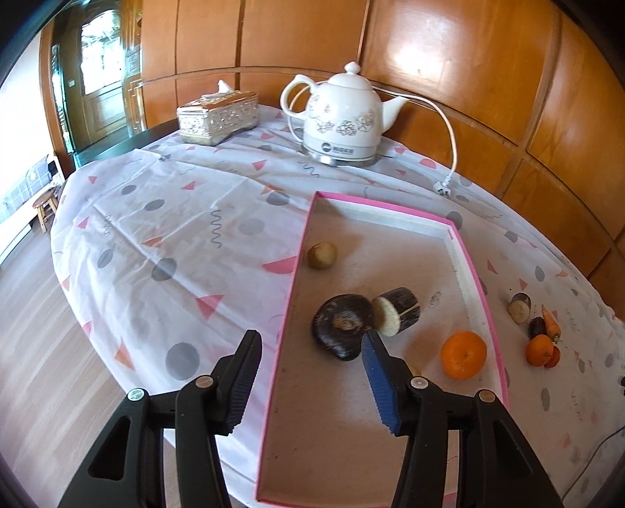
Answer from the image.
Operator: What's the distance from my viewpoint to the orange in centimeters?
Robot: 15.1 centimeters
Operator: Estimate how far from the lens the tissue box is. I need it in centimeters.
Robot: 39.8 centimeters
Operator: I'm about to grab the small tan round fruit. How wide is it in centimeters?
Robot: 2.9 centimeters
Operator: For this image, determine the depth of the patterned tablecloth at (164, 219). I need it in centimeters.
Robot: 26.4 centimeters
